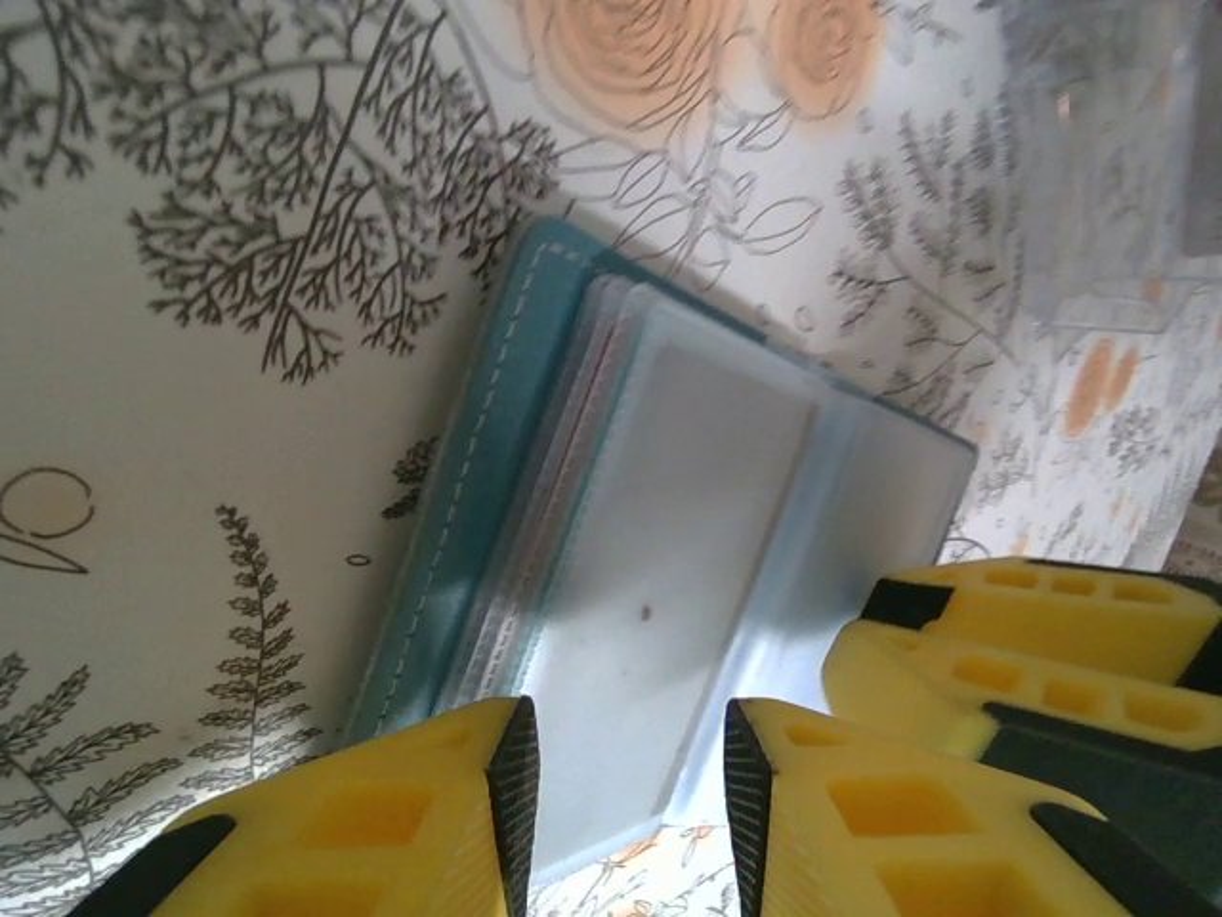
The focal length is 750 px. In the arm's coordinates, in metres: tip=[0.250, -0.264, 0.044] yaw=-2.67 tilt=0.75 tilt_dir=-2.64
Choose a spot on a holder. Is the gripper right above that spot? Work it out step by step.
Holder: at (650, 554)
Going straight down, the gripper lands at: (527, 650)
Gap right in the picture ≈ 0.025 m
Gap up in the picture ≈ 0.007 m
Picture right, in the arm's axes = (cos(yaw), sin(yaw)) = (cos(-2.67), sin(-2.67)) = (-0.891, -0.454)
Picture up, in the arm's axes = (-sin(yaw), cos(yaw)) = (0.454, -0.891)
Move = gap right × picture right + gap up × picture up = 0.025 × (-0.891, -0.454) + 0.007 × (0.454, -0.891) = (-0.019, -0.018) m
Goal = tip + move = (0.250, -0.264) + (-0.019, -0.018) = (0.231, -0.282) m
Distance to move = √((-0.019)² + (-0.018)²) = 0.026 m
Lined up (within 0.02 m)? 0.026 ≥ 0.02, so no
